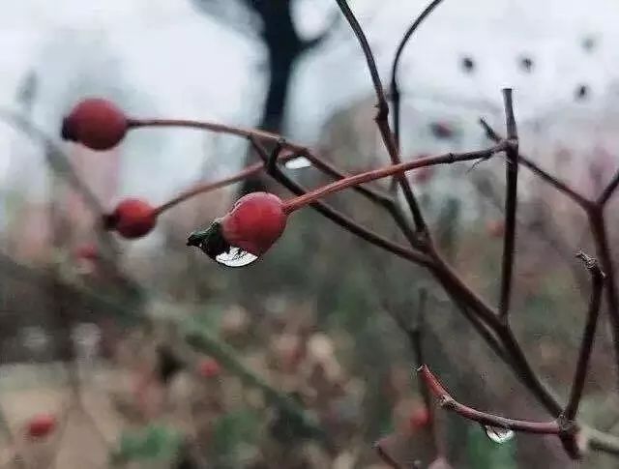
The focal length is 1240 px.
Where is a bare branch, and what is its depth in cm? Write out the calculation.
Position in the image: (509, 206)
Opposite edges: (505, 318), (511, 90)
Size in pixels = sqrt((511 - 505)^2 + (318 - 90)^2) = 228 px
Physical size ≈ 3.5 cm
Distance from the camera = focal length * physical size / size in pixels = 1240 * 3.5 / 228 = 19.0 cm
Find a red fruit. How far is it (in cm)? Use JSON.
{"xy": [254, 222], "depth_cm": 15.2}
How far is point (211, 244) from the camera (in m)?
0.153
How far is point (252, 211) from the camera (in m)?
0.153
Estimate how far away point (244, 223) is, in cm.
15.2
